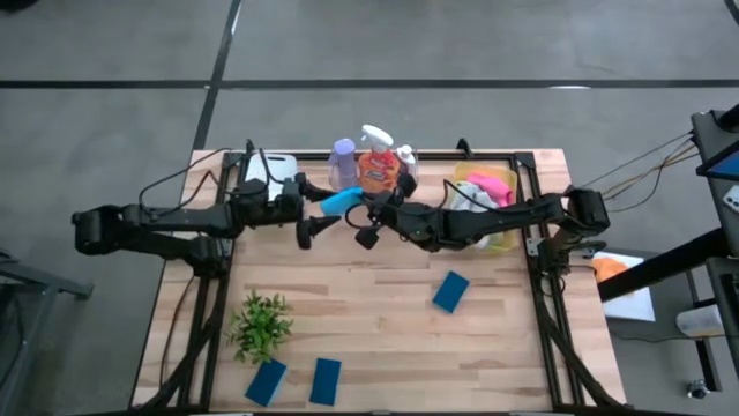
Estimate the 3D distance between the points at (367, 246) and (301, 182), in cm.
22.0
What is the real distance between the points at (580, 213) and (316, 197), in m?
0.558
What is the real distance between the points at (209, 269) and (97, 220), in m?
0.290
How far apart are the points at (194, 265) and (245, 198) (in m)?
0.282
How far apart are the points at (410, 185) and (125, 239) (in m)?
0.585
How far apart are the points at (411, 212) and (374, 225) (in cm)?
13.4
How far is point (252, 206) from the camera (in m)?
0.752
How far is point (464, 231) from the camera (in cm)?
72.5
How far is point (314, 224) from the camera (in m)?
0.811
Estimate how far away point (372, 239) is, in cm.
80.0
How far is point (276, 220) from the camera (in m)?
0.828
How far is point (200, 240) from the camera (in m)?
0.897
